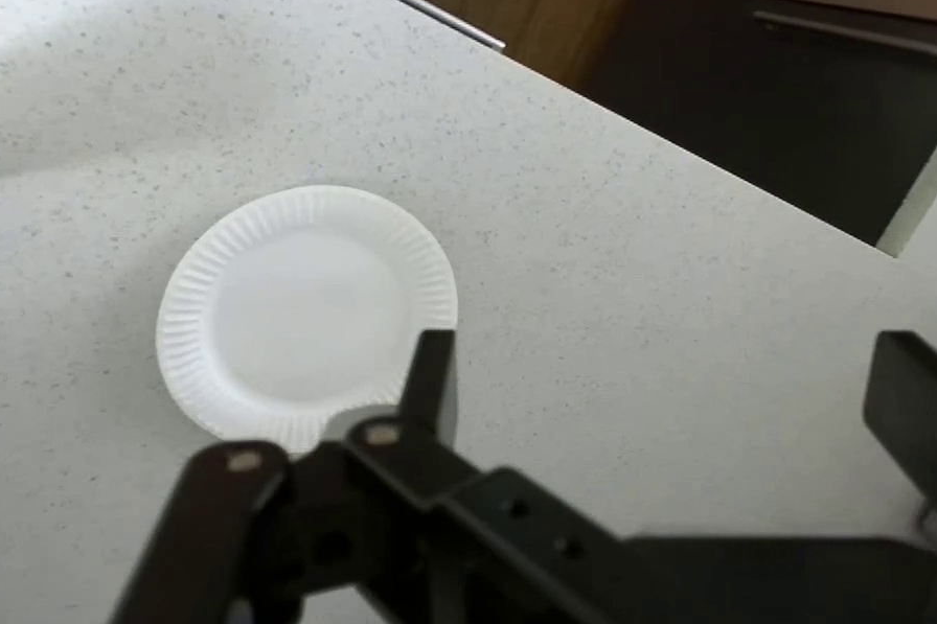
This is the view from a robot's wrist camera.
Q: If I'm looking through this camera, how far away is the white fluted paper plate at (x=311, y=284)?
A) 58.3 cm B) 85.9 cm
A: A)
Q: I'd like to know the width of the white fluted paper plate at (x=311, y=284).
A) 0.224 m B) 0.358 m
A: A)
